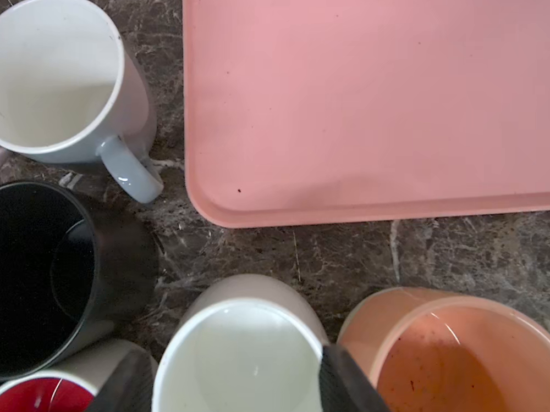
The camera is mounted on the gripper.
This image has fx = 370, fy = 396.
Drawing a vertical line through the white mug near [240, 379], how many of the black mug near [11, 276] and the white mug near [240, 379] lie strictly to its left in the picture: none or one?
one
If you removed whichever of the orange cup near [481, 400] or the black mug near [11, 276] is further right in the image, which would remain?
the black mug
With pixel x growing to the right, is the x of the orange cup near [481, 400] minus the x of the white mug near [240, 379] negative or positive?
positive
